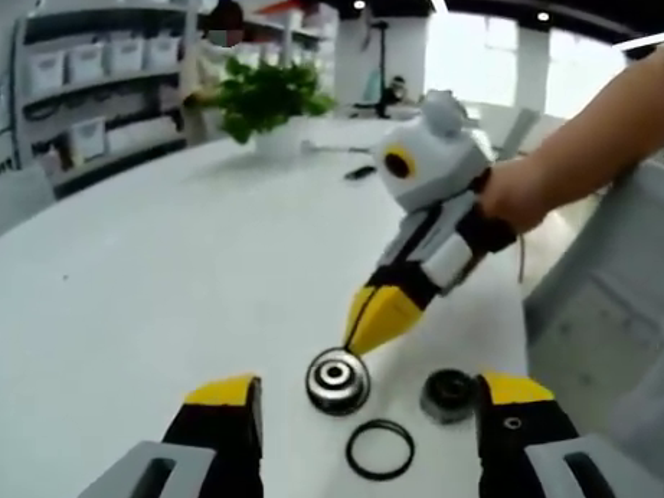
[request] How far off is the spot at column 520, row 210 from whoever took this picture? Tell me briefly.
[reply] I'd estimate 21.0 cm.
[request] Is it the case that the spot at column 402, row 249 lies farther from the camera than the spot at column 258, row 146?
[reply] nope
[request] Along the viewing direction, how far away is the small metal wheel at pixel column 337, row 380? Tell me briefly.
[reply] Roughly 20.4 cm.
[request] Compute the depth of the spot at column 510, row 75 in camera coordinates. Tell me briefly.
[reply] That's 370.0 cm.
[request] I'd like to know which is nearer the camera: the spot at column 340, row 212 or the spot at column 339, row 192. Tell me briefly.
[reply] The spot at column 340, row 212, by the look of it.
